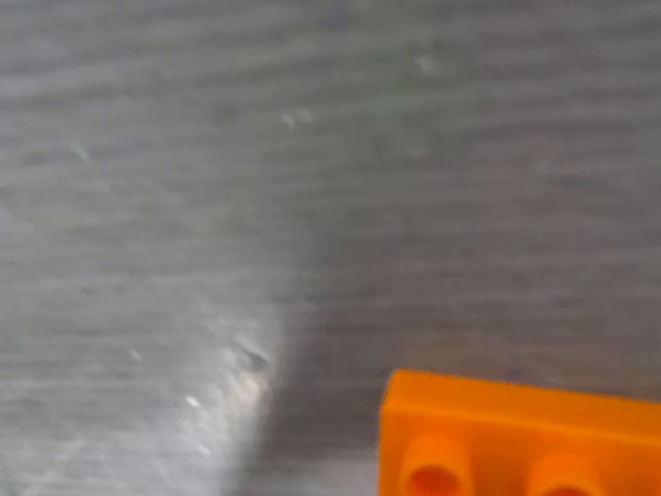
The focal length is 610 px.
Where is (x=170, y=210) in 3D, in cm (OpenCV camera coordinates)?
(-2.2, -0.4, 8.6)

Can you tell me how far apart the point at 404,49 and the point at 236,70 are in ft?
0.069

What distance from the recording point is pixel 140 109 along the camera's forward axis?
0.273ft

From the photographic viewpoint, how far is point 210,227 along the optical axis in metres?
0.086

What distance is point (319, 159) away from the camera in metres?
0.078

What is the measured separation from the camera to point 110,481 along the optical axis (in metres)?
0.105

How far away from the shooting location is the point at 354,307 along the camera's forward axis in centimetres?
8.3

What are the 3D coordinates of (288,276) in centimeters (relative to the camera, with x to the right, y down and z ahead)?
(-0.5, 0.4, 8.5)

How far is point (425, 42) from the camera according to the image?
71mm

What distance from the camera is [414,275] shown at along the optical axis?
0.079 metres

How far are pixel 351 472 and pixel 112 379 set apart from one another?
0.040 m

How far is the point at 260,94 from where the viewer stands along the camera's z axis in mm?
78

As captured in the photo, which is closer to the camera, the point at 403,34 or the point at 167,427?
the point at 403,34

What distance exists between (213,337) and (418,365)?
3.0 cm

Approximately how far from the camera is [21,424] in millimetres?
107

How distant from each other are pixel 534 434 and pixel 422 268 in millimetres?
24

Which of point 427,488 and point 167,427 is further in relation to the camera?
point 167,427

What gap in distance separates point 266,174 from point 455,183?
24 millimetres

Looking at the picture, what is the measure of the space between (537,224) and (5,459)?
3.85 inches

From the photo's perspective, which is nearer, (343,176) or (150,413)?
(343,176)

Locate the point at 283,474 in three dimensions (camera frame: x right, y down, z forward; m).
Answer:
(-0.007, 0.034, 0.095)
